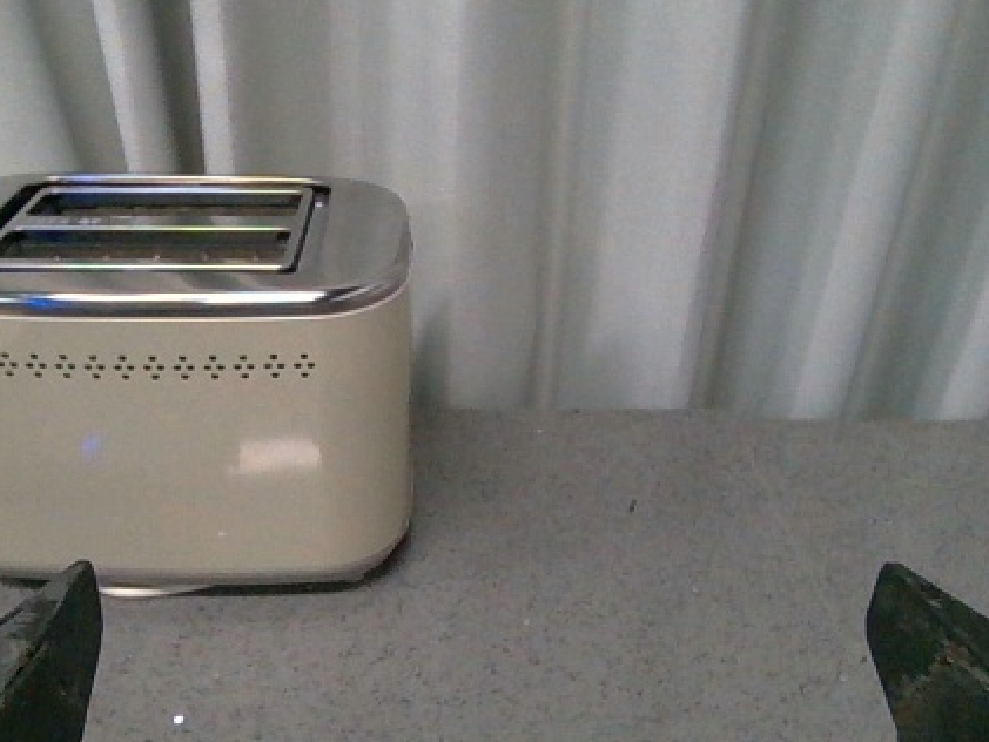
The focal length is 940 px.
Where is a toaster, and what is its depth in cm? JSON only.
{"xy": [165, 388], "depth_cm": 41.8}
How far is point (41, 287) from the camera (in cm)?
40.1
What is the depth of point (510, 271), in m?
0.632
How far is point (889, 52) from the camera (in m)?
0.528
